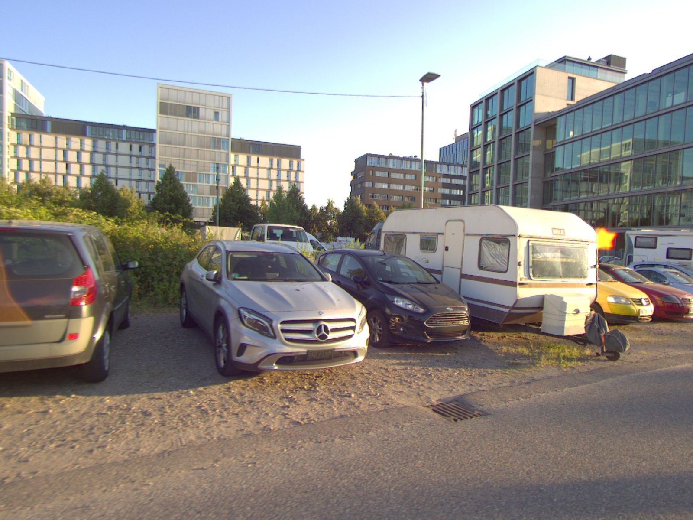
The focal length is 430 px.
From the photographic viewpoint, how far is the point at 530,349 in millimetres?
7067

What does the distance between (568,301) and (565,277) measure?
59 cm

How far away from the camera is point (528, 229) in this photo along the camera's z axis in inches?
284

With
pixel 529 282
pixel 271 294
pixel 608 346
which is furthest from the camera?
pixel 529 282

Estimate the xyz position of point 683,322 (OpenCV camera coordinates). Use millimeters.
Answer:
(8601, 1522, 11024)

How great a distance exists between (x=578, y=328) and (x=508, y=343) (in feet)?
3.77

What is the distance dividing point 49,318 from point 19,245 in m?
0.69

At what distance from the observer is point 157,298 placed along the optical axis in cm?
899

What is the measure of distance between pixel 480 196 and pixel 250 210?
37112 millimetres

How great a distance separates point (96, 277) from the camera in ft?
14.6

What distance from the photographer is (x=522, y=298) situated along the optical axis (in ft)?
23.7

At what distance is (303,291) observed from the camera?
5022 millimetres

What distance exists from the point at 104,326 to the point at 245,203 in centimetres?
6661

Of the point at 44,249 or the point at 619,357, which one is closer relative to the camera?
the point at 44,249

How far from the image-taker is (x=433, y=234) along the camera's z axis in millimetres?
8961

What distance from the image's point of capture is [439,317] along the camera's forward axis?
21.3 ft

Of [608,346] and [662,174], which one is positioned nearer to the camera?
[608,346]

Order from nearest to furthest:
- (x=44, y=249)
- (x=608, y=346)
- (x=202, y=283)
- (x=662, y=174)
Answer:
(x=44, y=249), (x=202, y=283), (x=608, y=346), (x=662, y=174)

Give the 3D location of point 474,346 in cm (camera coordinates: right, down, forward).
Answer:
(212, 138, 711)

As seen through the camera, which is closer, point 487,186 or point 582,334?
point 582,334

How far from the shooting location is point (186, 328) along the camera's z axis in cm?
710

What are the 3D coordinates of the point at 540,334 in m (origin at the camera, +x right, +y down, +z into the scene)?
(3.85, 1.42, 8.53)

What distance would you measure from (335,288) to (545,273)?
507 centimetres
